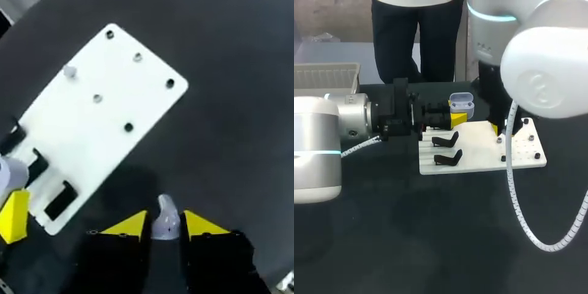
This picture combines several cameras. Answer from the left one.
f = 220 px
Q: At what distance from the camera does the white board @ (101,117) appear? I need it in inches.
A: 11.2 inches
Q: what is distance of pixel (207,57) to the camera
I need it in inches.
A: 11.2 inches
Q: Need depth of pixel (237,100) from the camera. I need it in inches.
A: 10.9 inches
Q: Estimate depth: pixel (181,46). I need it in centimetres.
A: 28.9 centimetres
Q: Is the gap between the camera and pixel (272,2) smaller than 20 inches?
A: yes
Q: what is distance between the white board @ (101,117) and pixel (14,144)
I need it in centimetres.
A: 14.0 centimetres
